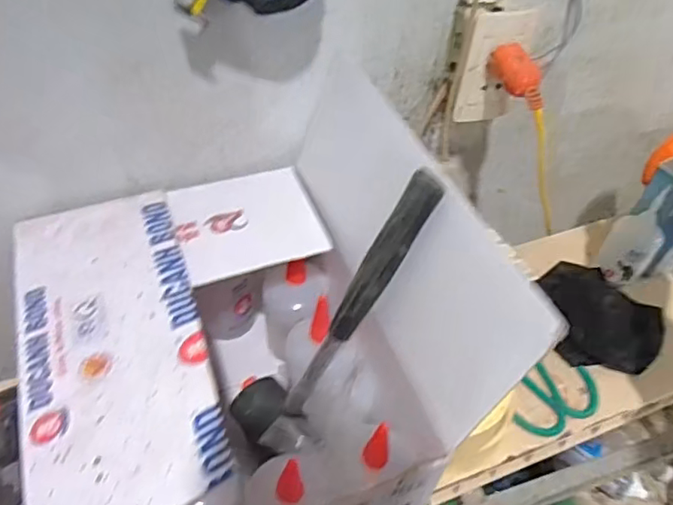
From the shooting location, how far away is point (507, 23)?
54.9cm

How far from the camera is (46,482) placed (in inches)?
11.94

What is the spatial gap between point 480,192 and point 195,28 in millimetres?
508

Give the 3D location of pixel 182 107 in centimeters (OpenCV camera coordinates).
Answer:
(-11.6, -10.9, 43.3)

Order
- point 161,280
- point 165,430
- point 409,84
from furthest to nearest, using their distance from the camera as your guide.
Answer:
point 409,84 > point 161,280 > point 165,430

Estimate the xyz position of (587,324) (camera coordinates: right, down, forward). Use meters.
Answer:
(0.234, 0.067, 0.532)

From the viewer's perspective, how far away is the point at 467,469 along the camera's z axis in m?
0.49

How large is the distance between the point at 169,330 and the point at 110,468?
89 millimetres

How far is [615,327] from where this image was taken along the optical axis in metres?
0.53

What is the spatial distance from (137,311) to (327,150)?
0.19 metres

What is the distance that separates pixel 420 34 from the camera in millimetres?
590

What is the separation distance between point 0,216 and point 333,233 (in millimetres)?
260

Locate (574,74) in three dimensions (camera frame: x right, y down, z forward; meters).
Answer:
(0.290, -0.217, 0.695)

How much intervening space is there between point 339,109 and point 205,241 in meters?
0.14

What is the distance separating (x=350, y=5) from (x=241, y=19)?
80 millimetres

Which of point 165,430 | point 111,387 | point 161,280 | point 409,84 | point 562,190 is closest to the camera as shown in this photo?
point 165,430

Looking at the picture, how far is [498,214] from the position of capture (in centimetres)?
83.4

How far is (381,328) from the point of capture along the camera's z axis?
38.9 cm

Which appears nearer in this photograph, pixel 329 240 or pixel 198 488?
pixel 198 488

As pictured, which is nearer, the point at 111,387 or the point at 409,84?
the point at 111,387

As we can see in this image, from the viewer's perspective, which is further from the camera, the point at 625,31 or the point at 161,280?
the point at 625,31

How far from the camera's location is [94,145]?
1.423ft

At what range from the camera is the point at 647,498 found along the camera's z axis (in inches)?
38.16
